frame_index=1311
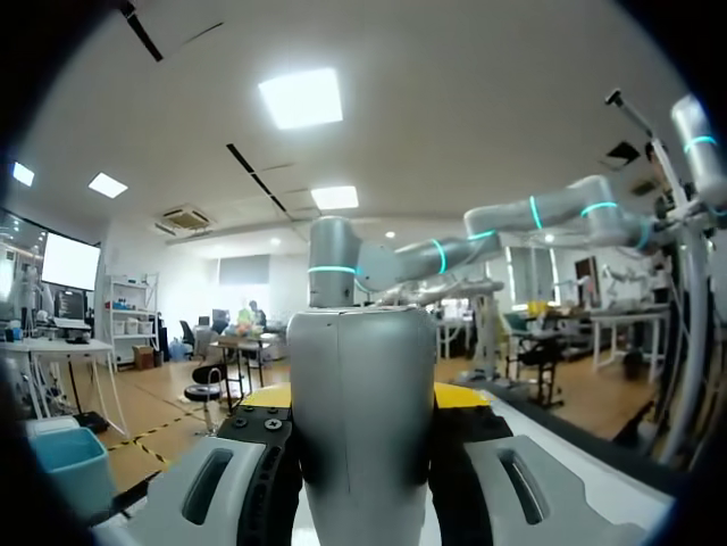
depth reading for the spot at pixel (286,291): 15.2 feet
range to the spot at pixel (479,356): 6.8 feet
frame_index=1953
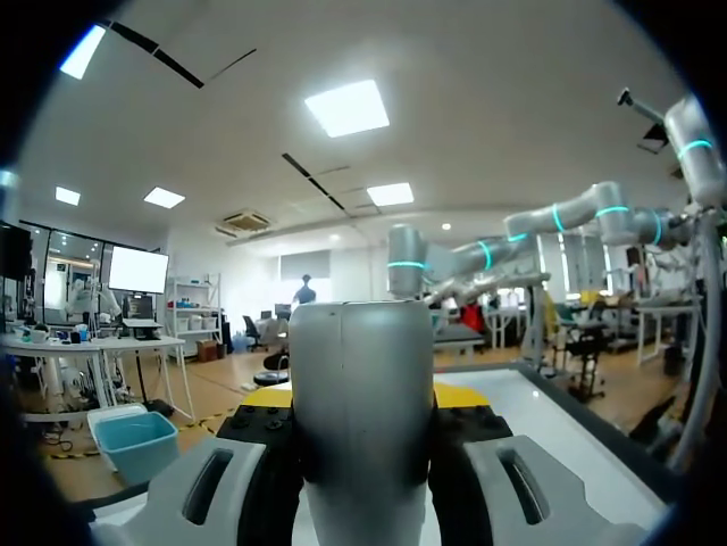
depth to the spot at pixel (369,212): 13.5 feet
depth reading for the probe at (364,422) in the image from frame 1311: 0.2 feet
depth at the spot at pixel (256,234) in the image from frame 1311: 13.4 feet
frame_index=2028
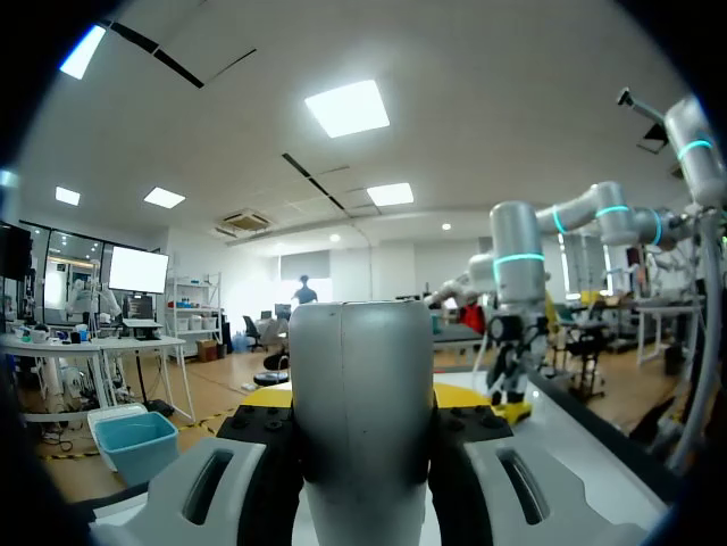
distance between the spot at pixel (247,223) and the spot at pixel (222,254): 4.1 feet
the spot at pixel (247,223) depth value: 13.1 feet
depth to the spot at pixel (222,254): 15.1 feet
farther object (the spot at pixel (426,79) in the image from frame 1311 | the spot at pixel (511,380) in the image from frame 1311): the spot at pixel (511,380) in the image from frame 1311
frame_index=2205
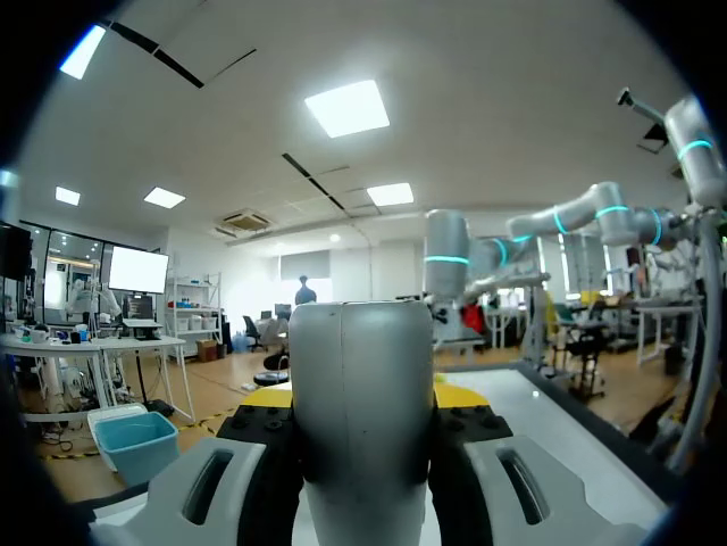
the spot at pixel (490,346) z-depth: 14.0 feet
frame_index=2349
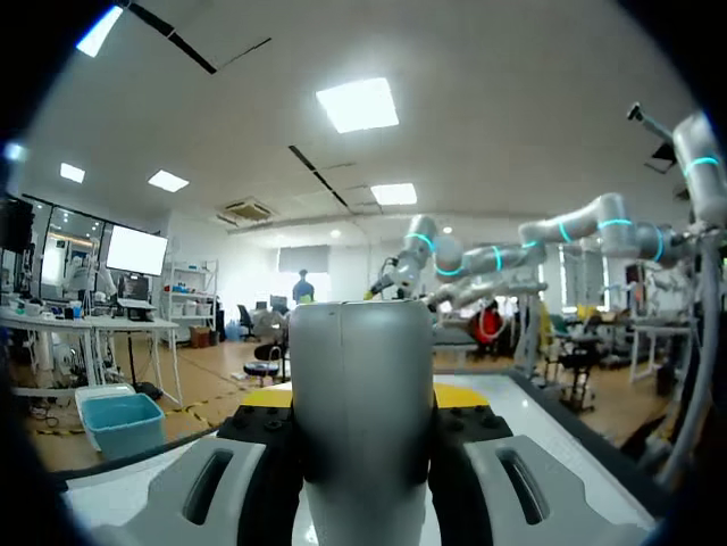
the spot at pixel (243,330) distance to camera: 15.6 feet
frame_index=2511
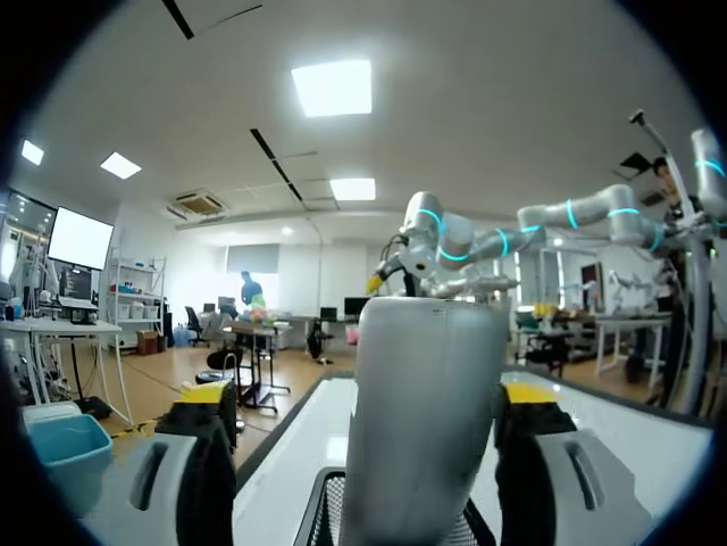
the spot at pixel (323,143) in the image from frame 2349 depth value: 7.4 feet
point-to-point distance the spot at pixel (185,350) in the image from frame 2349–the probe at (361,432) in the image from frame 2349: 14.3 feet
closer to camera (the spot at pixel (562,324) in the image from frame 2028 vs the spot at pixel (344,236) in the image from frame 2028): the spot at pixel (562,324) in the image from frame 2028
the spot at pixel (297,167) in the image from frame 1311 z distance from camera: 8.1 feet
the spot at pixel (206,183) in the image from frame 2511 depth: 8.7 feet
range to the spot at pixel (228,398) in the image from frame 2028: 6.8 feet
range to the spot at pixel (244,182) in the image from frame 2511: 9.3 feet
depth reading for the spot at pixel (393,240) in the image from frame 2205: 16.4 feet
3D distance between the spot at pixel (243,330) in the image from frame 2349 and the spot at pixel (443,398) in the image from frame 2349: 18.2 feet
